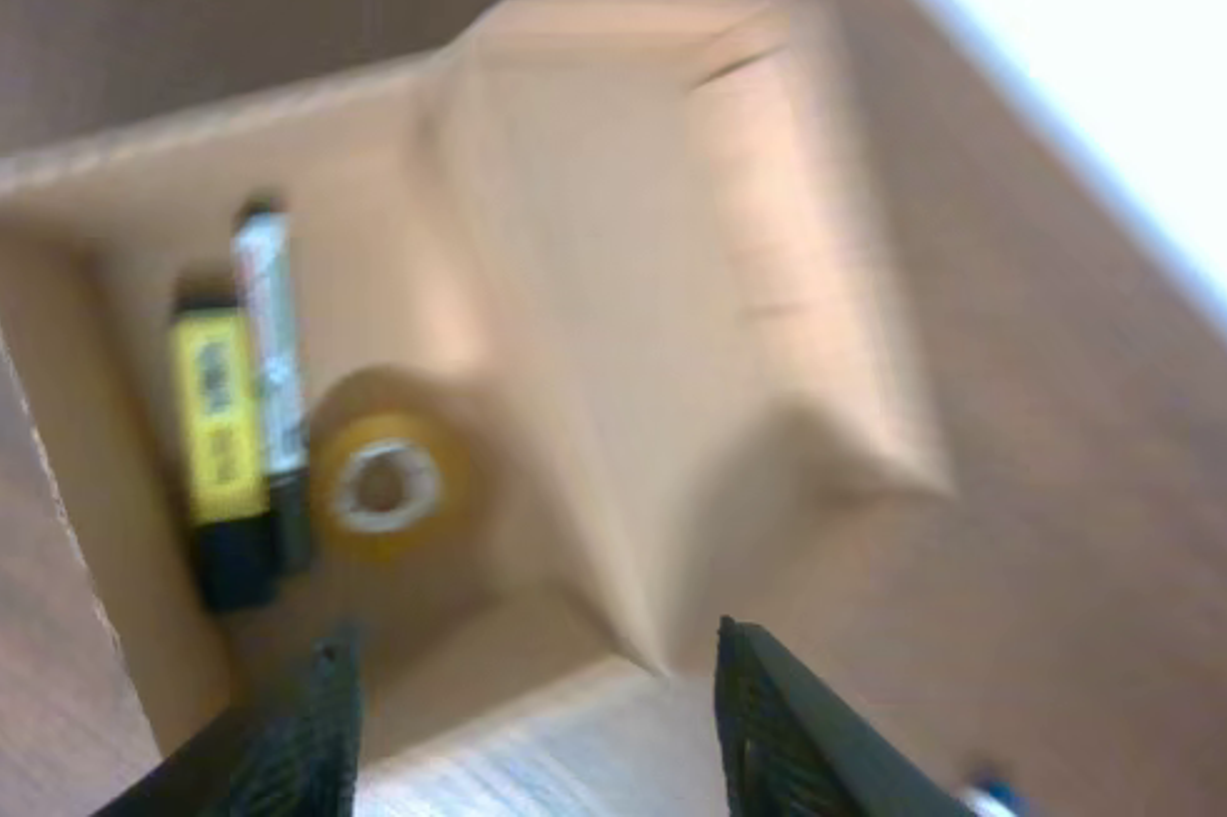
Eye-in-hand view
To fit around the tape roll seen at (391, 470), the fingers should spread 6.1 cm.
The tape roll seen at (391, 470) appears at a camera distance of 32.1 cm.
